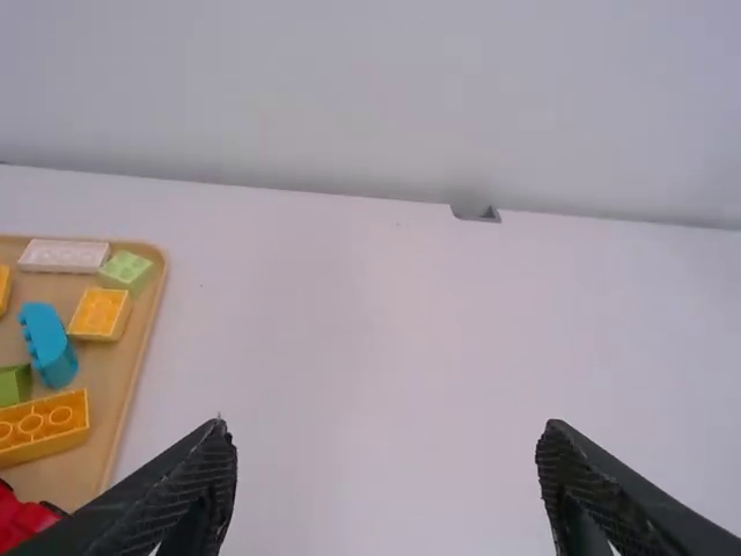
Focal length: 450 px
Is the longer yellow brick at [44, 428] down or up from the blue block at [49, 344], going by the image?
[A] down
[B] up

[A]

Image-space vertical direction needed to move the small yellow block at [100, 314] onto the longer yellow brick at [44, 428]: up or down?
[A] down
[B] up

[A]

In which horizontal direction in the image should the gripper be moved to increase its clearance from the longer yellow brick at [44, 428]?
[A] right
[B] left

[A]

If the gripper stays put, must the blue block at [49, 344] move to the right to align with it?
[A] No
[B] Yes

[B]

Can you say whether moving the gripper left would take it toward the small yellow block at [100, 314]?
[A] Yes
[B] No

[A]

